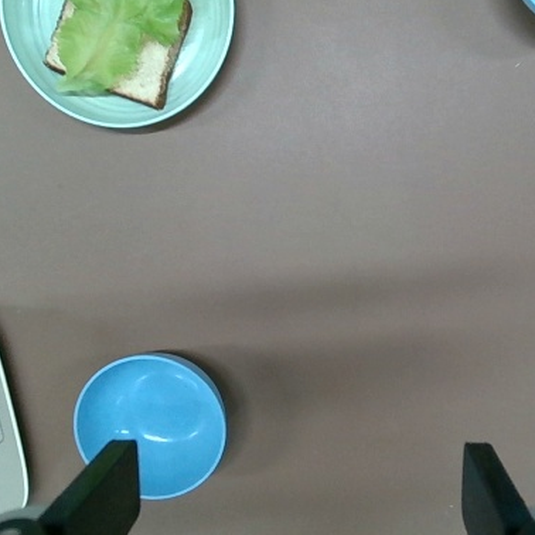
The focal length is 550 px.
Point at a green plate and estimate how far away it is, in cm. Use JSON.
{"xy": [30, 0], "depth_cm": 47.7}
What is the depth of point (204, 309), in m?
0.525
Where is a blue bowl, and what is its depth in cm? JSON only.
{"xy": [156, 399], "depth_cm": 52.6}
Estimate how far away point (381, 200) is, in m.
0.508
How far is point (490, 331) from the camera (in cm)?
52.4
